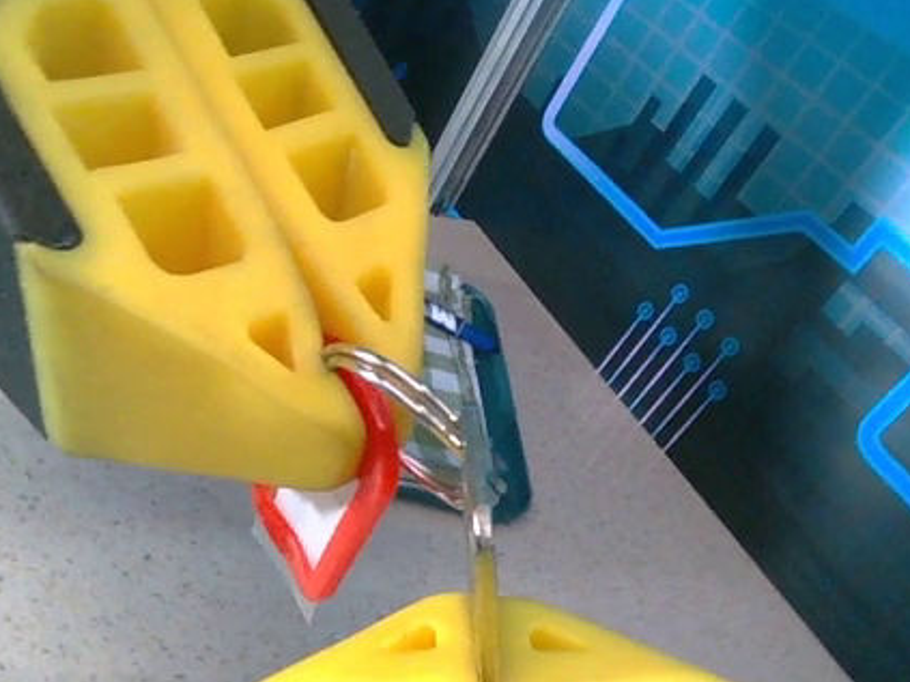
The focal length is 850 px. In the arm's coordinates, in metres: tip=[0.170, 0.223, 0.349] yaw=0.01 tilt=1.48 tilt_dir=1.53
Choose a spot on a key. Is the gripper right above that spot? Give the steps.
Key: pixel (480, 562)
Going straight down, the gripper lands: below the picture
Offset right in the picture ~ -0.009 m
Offset up in the picture ~ -0.004 m
Picture right, in the arm's axes = (cos(yaw), sin(yaw)) = (cos(0.01), sin(0.01)) = (1.000, 0.010)
Picture up, in the arm's axes = (-sin(yaw), cos(yaw)) = (-0.010, 1.000)
Move = offset right * picture right + offset up * picture up = -0.009 * (1.000, 0.010) + (-0.004) * (-0.010, 1.000) = (-0.009, -0.004) m
New position = tip + move = (0.170, 0.223) + (-0.009, -0.004) = (0.161, 0.219) m
Distance to move = sqrt((-0.009)**2 + (-0.004)**2) = 0.010 m
Lined up (within 0.02 m)? 0.010 < 0.02, so yes
